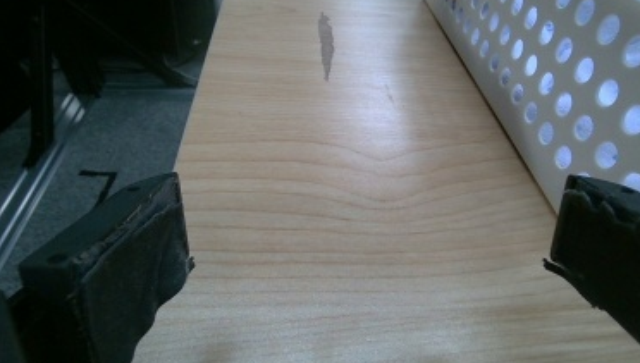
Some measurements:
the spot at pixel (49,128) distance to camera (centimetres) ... 104.1
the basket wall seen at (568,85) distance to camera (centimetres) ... 14.3
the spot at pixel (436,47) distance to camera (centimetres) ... 25.3
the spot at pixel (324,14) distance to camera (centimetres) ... 27.6
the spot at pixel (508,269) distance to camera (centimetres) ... 13.6
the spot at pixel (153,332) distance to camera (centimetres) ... 11.3
